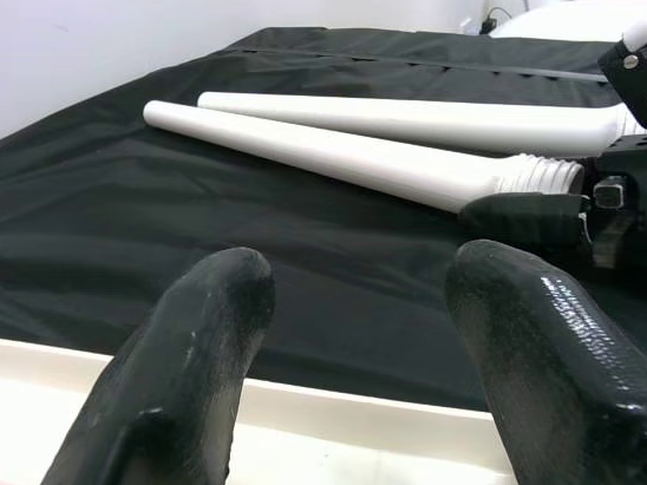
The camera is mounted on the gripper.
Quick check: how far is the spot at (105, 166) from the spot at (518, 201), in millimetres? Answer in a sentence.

In the real scene, the spot at (105, 166) and the spot at (518, 201) are separated by 297 millimetres, point to point.

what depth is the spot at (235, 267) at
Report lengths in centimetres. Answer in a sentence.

The spot at (235, 267) is at a depth of 8.6 centimetres.

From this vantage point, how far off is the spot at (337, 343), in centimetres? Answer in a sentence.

The distance between the lens and the spot at (337, 343) is 21.2 centimetres.

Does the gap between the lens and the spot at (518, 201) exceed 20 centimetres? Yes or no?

Yes.

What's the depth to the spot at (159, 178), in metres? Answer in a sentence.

The spot at (159, 178) is at a depth of 0.343 metres.

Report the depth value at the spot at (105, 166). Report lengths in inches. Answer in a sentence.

In camera coordinates, the spot at (105, 166) has a depth of 14.4 inches.

